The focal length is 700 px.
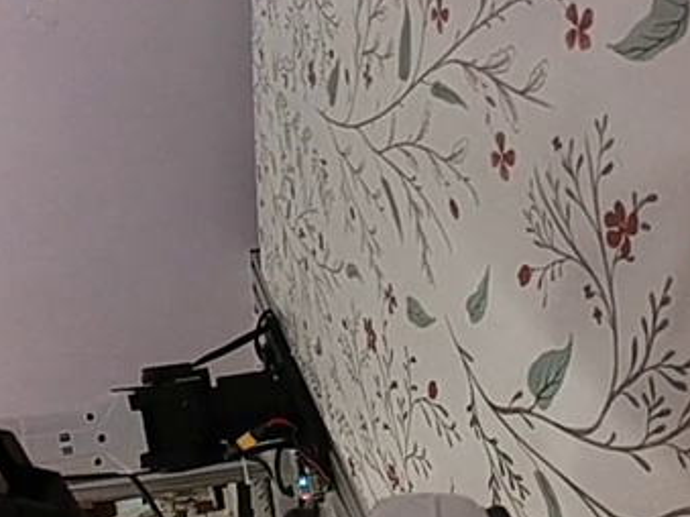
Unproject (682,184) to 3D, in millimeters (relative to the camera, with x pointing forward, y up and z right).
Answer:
(130, 14, 69)

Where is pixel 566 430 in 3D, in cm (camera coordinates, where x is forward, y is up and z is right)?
(18.7, -5.0, 6.2)

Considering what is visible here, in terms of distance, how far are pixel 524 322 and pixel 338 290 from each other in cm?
21.8

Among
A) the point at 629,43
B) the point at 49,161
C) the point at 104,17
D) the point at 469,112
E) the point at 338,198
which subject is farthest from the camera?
the point at 49,161

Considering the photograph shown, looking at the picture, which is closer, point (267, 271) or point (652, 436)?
point (652, 436)

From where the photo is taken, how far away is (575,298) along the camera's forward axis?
17.5 cm

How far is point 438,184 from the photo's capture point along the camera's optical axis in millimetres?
253

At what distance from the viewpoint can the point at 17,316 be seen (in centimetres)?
72.8

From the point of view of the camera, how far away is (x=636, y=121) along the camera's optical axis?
14.1cm

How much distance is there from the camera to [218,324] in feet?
2.63

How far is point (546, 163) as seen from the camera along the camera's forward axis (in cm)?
17.9

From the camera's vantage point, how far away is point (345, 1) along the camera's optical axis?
1.100ft

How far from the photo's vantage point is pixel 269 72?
0.55 metres

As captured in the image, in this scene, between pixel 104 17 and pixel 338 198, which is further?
pixel 104 17

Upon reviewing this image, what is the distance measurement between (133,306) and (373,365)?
0.47 meters

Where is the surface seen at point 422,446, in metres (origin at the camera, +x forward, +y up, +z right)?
(0.307, -0.086, 0.034)

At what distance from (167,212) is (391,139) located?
0.48 metres

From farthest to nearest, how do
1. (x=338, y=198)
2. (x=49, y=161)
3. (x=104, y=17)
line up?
(x=49, y=161) > (x=104, y=17) > (x=338, y=198)

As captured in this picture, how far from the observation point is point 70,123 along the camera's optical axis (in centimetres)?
65.5

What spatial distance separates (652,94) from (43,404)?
805mm

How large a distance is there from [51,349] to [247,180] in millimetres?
305

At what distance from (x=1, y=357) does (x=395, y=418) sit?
58.6 cm

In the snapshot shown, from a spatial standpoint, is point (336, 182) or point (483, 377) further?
point (336, 182)
